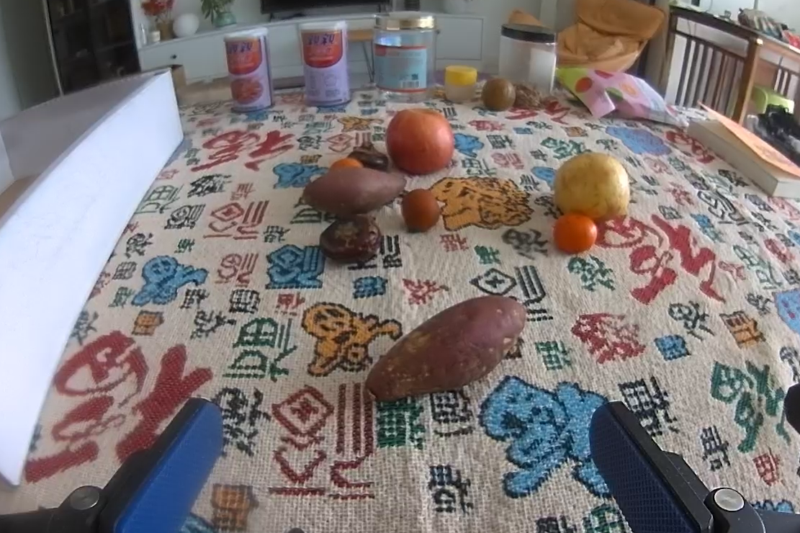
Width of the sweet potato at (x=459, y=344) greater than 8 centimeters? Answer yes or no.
no
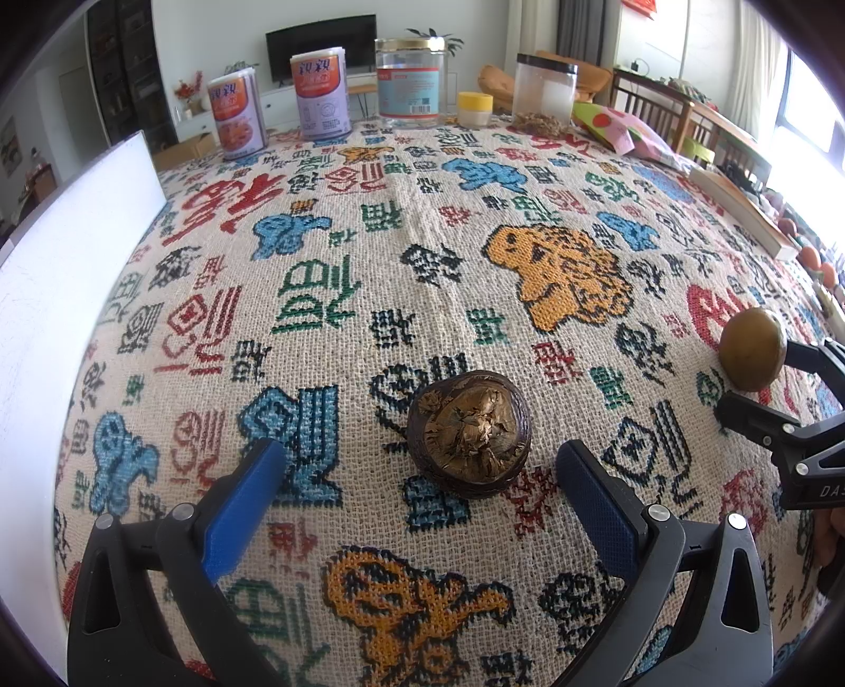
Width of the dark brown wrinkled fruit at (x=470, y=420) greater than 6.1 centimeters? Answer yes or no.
no
